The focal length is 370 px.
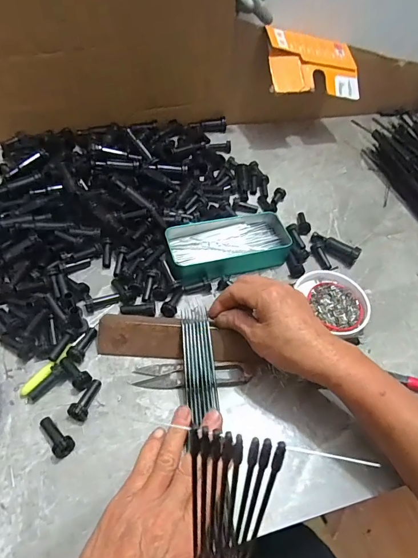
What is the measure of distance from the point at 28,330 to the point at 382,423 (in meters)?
0.341

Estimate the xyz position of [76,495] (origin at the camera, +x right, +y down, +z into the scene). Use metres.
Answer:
(-0.110, 0.180, 0.304)

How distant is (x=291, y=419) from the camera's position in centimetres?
36.1

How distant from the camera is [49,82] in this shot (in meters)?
0.576

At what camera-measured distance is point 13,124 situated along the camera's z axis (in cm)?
60.2

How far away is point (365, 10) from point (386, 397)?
97.8cm

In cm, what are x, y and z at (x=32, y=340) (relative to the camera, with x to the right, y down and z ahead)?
(-18.0, 6.3, 37.5)

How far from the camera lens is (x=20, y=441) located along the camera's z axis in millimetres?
326

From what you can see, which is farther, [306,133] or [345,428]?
[306,133]

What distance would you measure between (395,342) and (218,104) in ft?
1.592

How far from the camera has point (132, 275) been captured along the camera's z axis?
438 mm

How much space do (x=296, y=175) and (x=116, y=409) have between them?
460 millimetres

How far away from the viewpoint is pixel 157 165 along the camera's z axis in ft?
1.759

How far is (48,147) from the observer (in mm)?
550

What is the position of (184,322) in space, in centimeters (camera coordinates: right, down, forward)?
(-2.5, 4.5, 37.9)

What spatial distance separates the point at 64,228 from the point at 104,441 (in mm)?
258

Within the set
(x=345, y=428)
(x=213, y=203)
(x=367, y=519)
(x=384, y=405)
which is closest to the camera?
(x=384, y=405)

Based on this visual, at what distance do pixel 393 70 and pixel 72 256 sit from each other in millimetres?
693

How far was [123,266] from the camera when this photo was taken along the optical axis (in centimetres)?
44.7

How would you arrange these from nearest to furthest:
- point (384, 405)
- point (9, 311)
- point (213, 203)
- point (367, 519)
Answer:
point (384, 405) < point (9, 311) < point (213, 203) < point (367, 519)

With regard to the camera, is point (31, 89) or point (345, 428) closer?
point (345, 428)

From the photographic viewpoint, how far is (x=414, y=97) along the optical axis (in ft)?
2.507

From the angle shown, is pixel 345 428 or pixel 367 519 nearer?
pixel 345 428
